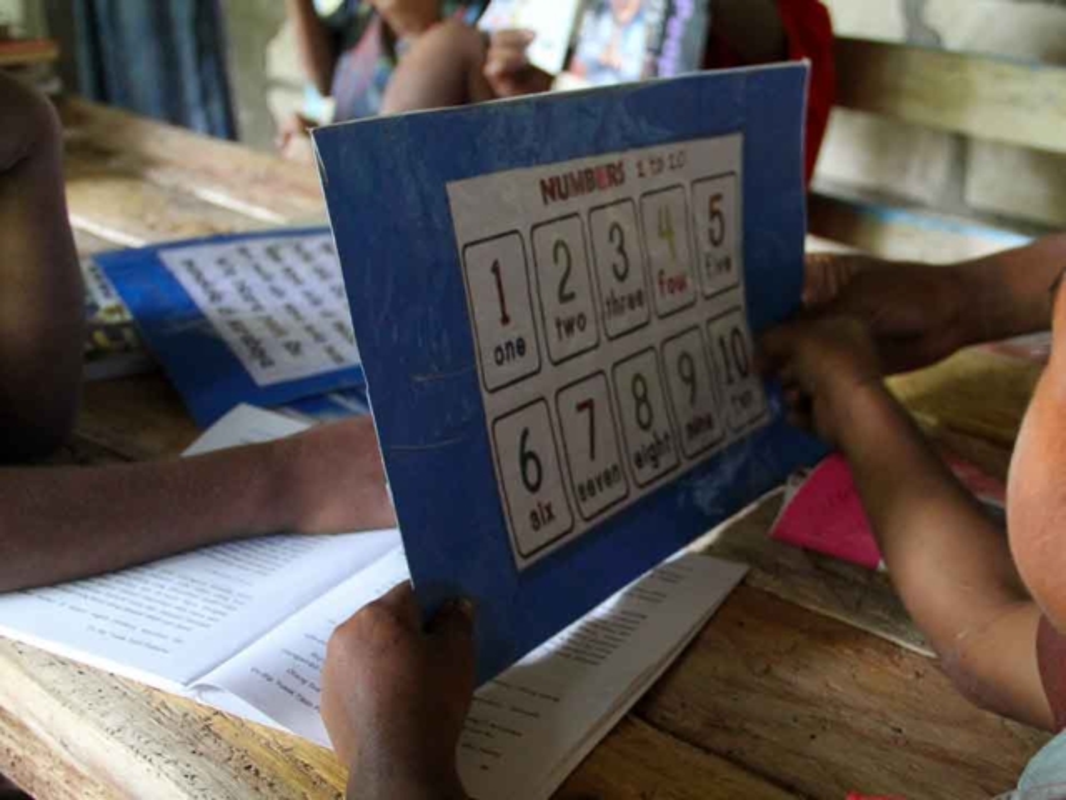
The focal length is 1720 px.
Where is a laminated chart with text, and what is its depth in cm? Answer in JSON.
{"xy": [570, 327], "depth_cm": 88.3}
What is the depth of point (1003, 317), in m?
1.136
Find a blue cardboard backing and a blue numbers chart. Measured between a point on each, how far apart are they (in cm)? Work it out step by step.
Blue cardboard backing: pixel (445, 355), depth ≈ 81.2 cm
Blue numbers chart: pixel (605, 327), depth ≈ 90.6 cm
Difference in the image plane ≈ 8.1 cm
Depth difference = 90.6 − 81.2 = 9.4 cm
Total distance = √(difference in the image plane² + depth difference²) = √(8.1² + 9.4²) = 12.4 cm
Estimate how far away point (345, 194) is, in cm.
76.7
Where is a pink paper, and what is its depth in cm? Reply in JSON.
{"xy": [846, 515], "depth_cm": 98.9}
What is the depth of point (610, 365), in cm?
90.8
